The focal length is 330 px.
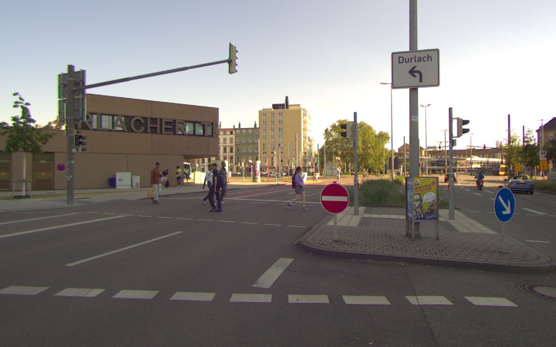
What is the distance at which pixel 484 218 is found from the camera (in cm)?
1031

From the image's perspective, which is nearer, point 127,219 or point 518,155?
point 127,219

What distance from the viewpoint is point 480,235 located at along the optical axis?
276 inches

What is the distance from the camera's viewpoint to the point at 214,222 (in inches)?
360

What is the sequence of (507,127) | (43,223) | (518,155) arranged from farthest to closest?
(507,127) > (518,155) > (43,223)

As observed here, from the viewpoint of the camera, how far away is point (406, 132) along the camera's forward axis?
7014 mm

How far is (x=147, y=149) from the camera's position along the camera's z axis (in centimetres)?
2936

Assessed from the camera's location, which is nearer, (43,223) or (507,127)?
(43,223)

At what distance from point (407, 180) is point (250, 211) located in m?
6.05

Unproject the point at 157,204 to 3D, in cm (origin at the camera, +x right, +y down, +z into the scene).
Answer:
(-486, 121, 1331)

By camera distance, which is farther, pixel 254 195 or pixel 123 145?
pixel 123 145

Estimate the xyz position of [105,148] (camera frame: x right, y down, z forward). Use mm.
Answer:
(-14428, -2021, 27524)

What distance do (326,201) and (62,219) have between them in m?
7.60

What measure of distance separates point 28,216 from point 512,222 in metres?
14.5

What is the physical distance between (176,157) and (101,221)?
73.1ft

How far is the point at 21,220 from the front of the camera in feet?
30.2

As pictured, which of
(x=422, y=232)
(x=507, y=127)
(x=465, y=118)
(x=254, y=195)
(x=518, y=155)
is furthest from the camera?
(x=507, y=127)

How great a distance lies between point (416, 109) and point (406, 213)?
7.17 ft

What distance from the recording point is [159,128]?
3005cm

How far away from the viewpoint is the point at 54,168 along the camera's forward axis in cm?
2564

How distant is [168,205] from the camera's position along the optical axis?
43.3 ft

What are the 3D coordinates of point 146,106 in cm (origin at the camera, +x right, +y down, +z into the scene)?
(-1174, -578, 2928)

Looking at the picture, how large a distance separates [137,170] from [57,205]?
49.4 ft
